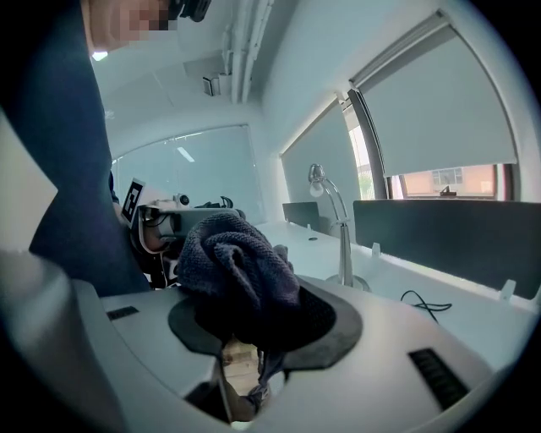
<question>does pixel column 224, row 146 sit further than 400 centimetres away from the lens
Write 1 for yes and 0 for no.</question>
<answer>0</answer>
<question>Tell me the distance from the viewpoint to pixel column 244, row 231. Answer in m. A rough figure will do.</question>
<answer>about 0.09 metres</answer>
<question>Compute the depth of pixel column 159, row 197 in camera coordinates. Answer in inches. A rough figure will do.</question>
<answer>about 6 inches</answer>
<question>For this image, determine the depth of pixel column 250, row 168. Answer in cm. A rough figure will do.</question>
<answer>about 179 centimetres</answer>
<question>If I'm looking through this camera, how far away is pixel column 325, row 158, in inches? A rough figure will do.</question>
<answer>about 38 inches</answer>
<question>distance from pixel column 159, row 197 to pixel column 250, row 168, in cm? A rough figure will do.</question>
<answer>about 177 centimetres</answer>
